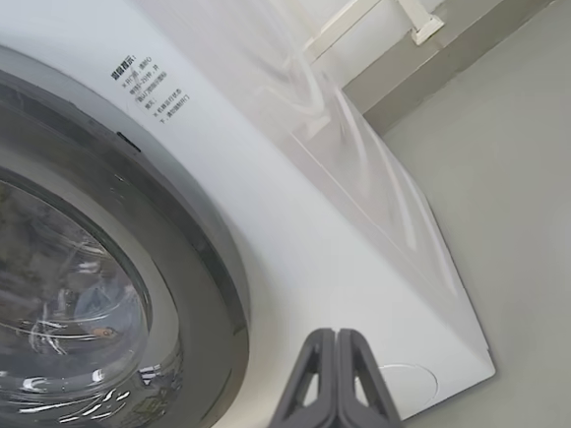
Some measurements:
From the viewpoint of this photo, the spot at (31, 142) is 312 millimetres away.
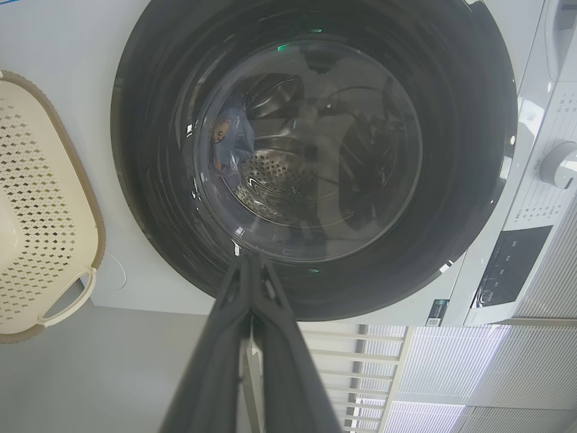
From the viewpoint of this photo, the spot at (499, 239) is 404 millimetres away.
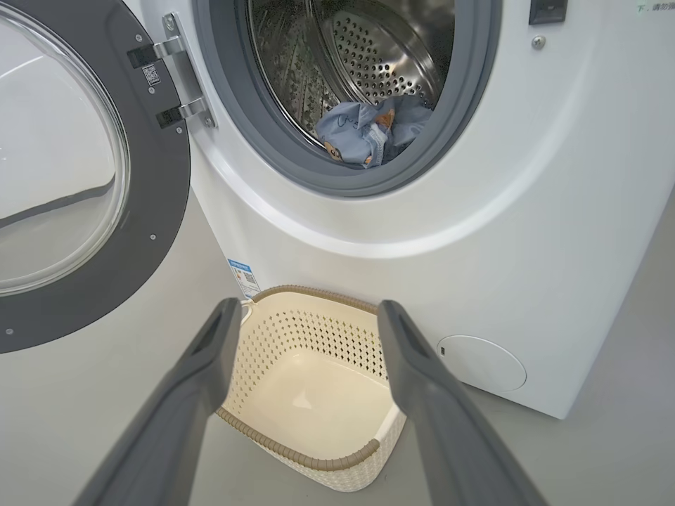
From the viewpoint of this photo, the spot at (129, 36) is 348 millimetres away.
